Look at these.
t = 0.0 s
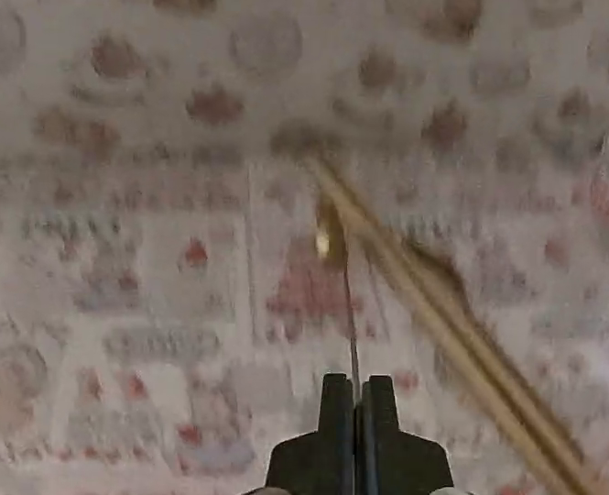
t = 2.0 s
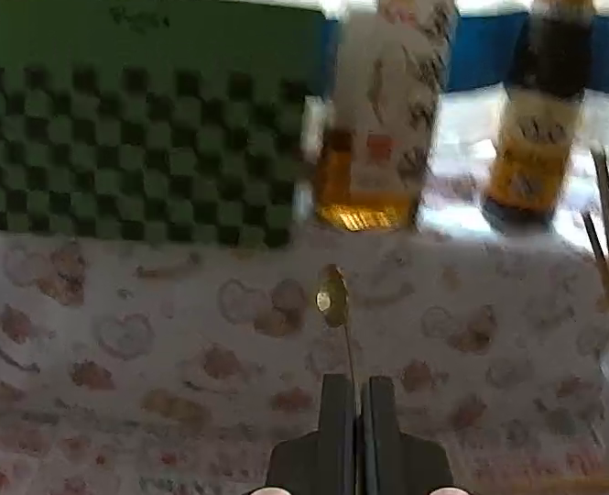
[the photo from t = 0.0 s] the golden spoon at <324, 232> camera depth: 26.5cm
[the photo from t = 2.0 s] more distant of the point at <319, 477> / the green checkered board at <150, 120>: The green checkered board at <150, 120>
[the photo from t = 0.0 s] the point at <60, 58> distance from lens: 24.3cm
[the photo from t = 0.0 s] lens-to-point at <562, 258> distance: 26.8cm
